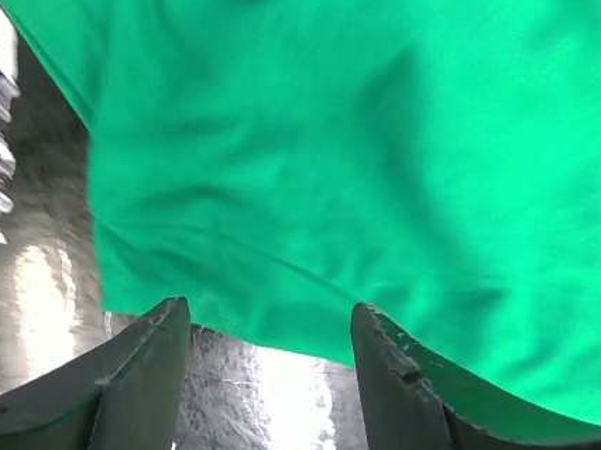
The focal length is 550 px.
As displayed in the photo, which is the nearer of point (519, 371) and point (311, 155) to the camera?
point (311, 155)

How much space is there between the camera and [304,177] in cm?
19.6

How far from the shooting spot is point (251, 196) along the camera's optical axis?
0.638 feet

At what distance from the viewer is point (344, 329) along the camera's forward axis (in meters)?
0.21

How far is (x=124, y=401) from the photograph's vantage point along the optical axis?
8.5cm

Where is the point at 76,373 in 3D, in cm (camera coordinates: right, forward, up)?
(-3.8, 9.1, -2.5)

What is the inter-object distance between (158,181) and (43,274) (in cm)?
5.6

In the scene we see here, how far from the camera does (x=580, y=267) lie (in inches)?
8.93

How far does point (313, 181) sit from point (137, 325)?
94 mm

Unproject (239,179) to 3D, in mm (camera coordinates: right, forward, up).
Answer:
(-22, 193, 16)

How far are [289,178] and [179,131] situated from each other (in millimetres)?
41

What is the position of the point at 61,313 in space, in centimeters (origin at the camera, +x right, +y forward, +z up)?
(-8.9, 20.0, -3.3)

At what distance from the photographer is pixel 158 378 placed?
0.11 meters

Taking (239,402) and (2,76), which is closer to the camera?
(2,76)

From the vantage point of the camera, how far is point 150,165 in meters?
0.19

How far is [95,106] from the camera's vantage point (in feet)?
0.63

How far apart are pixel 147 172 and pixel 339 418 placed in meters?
0.13

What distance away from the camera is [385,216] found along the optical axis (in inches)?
7.92

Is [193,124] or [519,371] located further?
[519,371]

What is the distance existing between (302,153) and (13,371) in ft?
0.44

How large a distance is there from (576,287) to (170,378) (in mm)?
177
